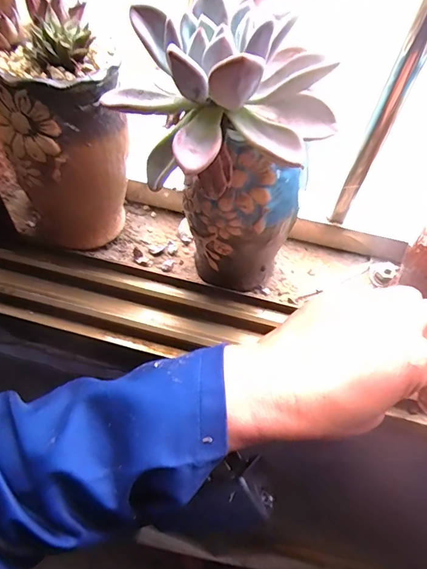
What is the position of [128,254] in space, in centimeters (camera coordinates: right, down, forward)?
(-6.9, -2.4, 34.8)

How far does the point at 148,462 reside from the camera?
200mm

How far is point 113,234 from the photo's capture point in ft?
1.127

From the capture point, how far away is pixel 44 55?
0.228m

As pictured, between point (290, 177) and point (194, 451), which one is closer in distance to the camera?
point (194, 451)

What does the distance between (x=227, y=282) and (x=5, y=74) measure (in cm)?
18.9

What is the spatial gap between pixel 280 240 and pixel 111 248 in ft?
0.455

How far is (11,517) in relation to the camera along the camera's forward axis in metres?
0.213

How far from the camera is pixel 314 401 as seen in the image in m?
0.202

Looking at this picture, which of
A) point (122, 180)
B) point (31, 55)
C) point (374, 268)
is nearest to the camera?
point (31, 55)

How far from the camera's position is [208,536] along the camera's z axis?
76.6 cm

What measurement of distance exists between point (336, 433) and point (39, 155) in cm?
22.8

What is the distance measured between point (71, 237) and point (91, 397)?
5.68 inches

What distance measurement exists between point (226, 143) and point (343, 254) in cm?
18.5

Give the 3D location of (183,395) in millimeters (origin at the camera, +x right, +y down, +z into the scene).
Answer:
(-15, 54, 208)

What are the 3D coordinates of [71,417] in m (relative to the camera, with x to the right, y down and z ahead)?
(-0.073, 0.069, 0.219)

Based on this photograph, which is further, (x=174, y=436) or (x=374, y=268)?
(x=374, y=268)

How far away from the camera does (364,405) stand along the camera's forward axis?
20.4cm

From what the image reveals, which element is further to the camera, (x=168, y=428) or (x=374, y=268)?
(x=374, y=268)

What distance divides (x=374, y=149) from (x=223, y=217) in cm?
12.0

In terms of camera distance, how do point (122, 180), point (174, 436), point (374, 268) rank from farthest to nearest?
point (374, 268) > point (122, 180) > point (174, 436)

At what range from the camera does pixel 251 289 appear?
1.084ft

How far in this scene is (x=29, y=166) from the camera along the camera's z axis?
10.49 inches
